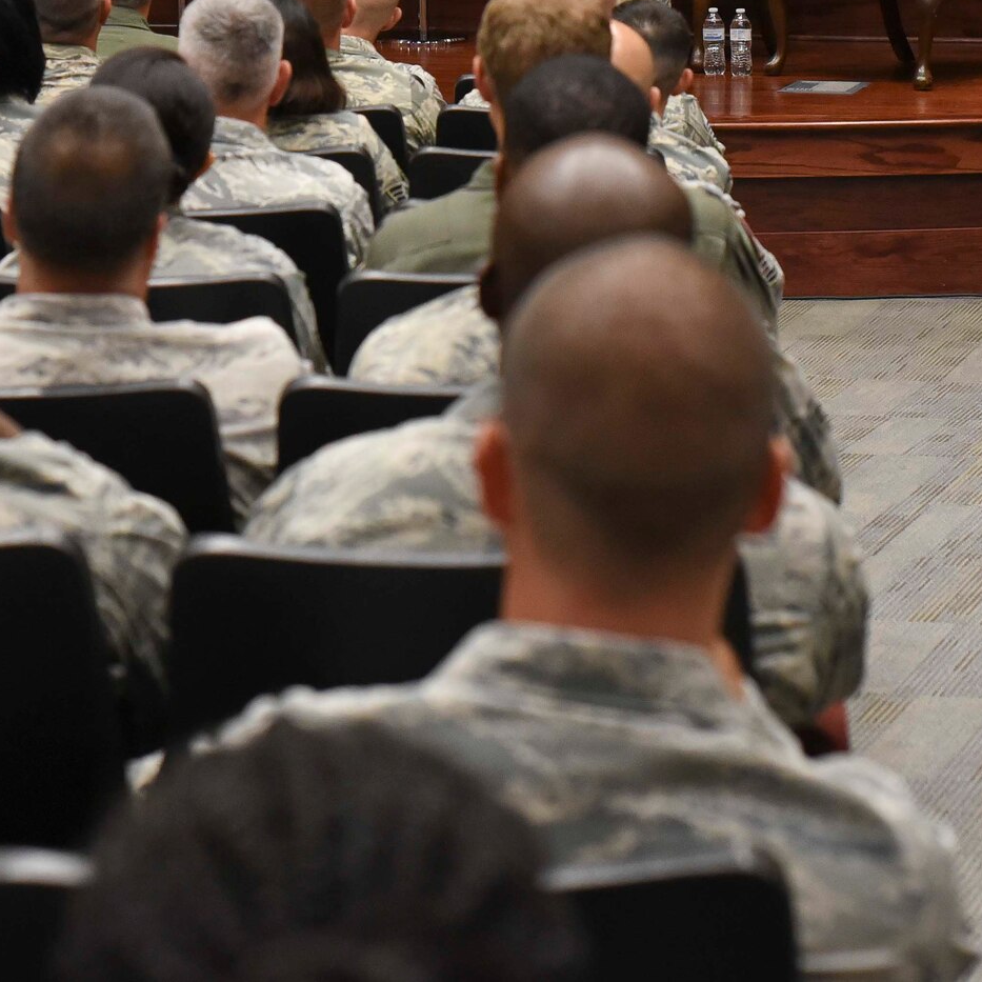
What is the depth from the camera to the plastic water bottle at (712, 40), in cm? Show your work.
Edge pixels: (713, 6), (715, 75)
True size across the line of sight: about 24.3 cm
Size in the image = sqrt((715 - 713)^2 + (75 - 6)^2) = 69 px
Focal length: about 5130 px
Depth = focal length * true size / size in the image = 5130 * 24.3 / 69 = 1806.7 cm
